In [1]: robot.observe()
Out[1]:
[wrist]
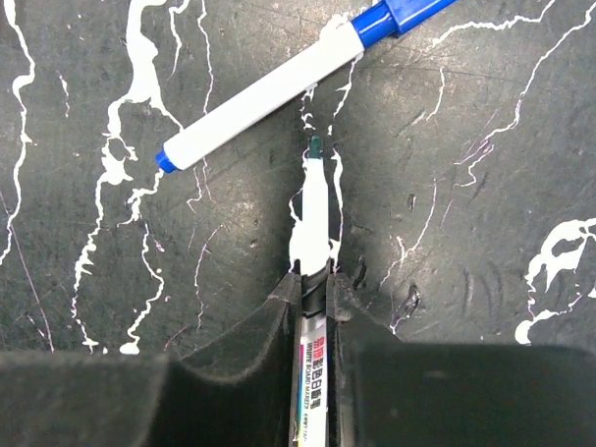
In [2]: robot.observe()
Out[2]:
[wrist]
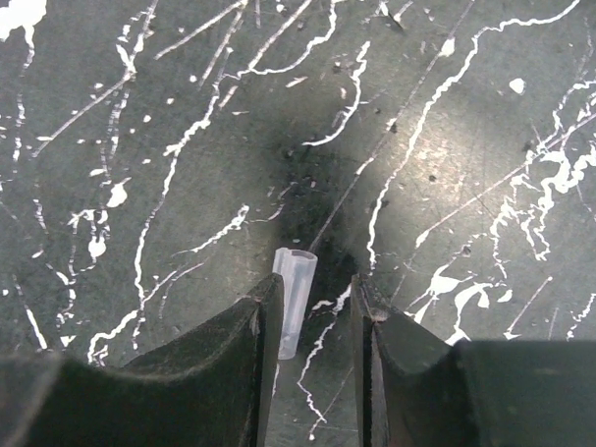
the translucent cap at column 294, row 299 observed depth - 0.157 m
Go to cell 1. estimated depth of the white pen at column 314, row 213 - 0.141 m
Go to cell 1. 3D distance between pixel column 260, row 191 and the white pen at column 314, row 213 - 0.020 m
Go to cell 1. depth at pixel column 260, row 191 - 0.144 m
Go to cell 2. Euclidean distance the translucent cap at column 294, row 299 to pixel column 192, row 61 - 0.090 m
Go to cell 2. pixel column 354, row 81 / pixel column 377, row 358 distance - 0.098 m
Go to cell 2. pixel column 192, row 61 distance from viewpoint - 0.149 m
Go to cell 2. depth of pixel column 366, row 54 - 0.142 m
